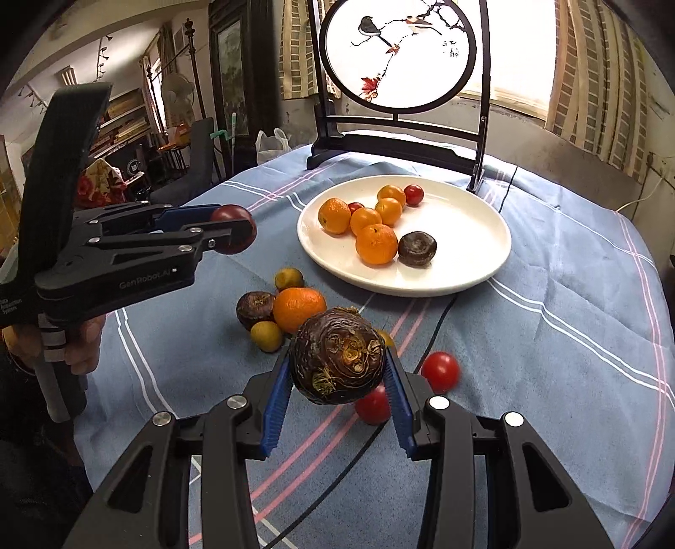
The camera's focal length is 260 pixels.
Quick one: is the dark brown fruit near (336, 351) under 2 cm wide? no
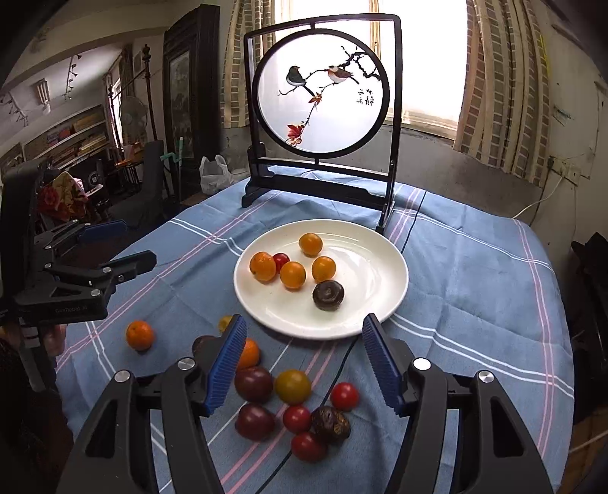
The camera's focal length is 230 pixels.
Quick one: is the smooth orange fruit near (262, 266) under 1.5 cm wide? no
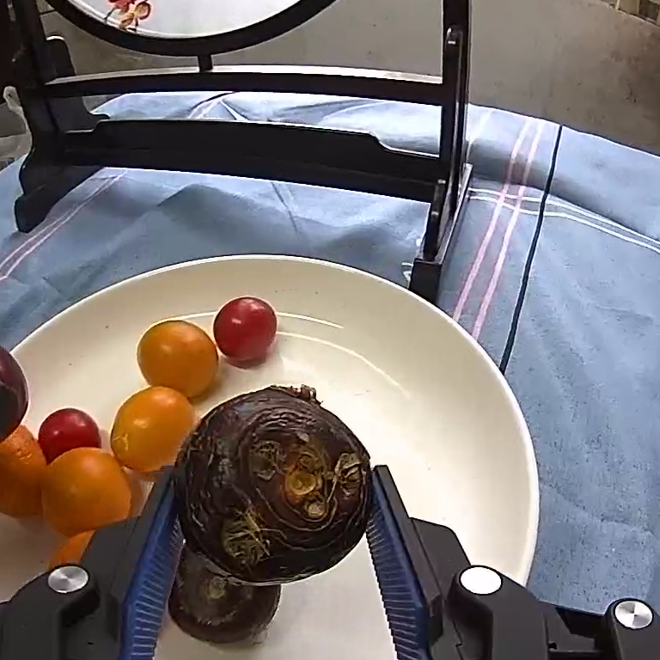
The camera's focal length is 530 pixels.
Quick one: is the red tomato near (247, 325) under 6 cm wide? yes
